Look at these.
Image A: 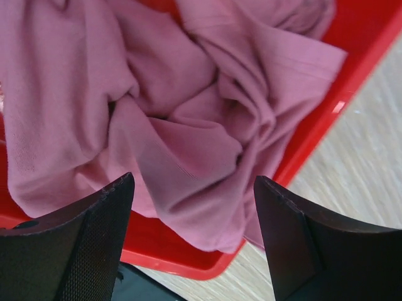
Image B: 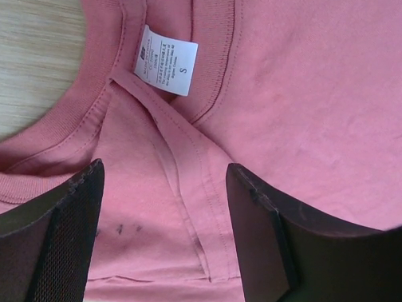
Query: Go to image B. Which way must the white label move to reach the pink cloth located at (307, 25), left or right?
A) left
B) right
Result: B
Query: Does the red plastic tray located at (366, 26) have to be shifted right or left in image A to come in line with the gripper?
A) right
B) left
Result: B
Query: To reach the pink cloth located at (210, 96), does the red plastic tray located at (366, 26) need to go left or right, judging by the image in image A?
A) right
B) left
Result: B
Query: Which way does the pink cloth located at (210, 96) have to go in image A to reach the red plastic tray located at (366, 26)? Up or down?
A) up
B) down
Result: A
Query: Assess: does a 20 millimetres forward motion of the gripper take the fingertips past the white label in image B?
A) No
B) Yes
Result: A
